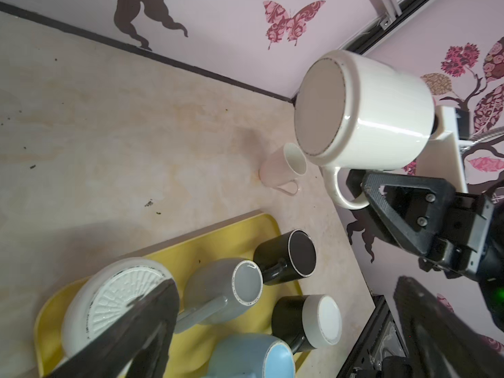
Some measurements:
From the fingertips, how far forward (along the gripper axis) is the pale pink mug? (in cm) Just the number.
39.5
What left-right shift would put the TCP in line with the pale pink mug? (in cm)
left: 1.2
